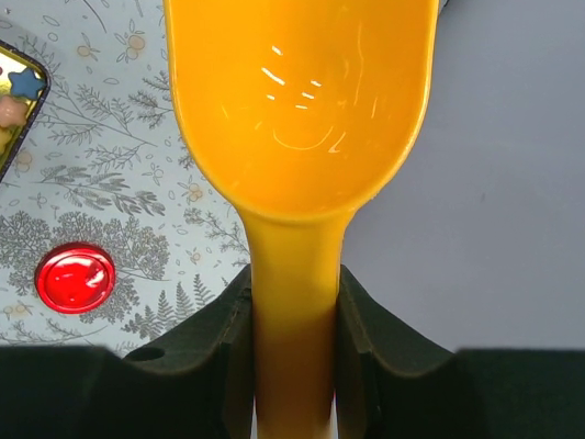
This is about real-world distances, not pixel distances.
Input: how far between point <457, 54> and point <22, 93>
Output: roughly 45.1 cm
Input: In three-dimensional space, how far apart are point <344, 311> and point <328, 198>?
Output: roughly 2.7 cm
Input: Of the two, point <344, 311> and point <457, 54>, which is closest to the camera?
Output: point <344, 311>
